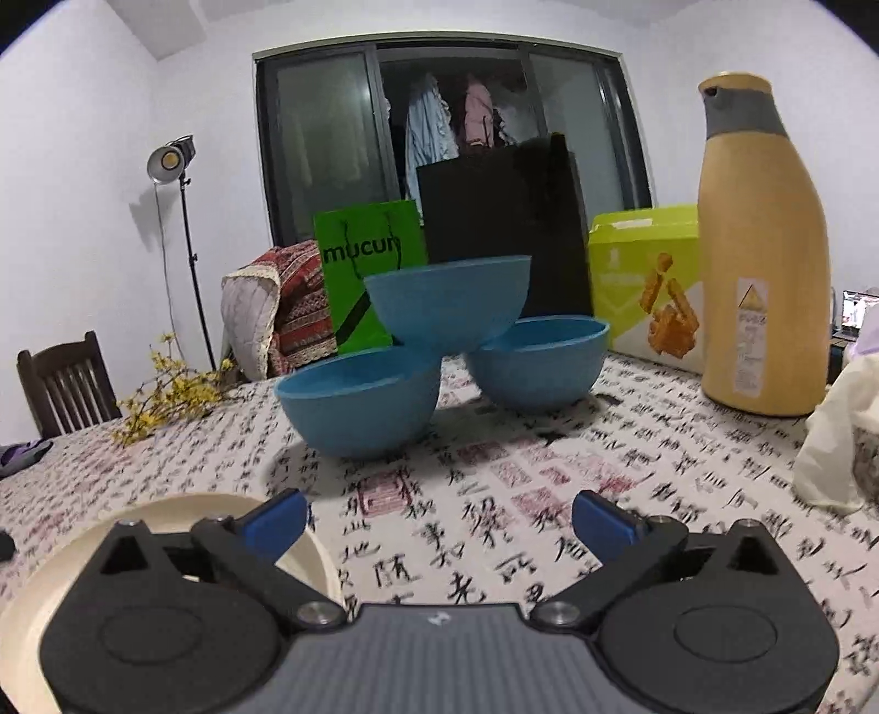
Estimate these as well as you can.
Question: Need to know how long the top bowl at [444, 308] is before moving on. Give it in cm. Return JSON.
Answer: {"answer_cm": 12.4}

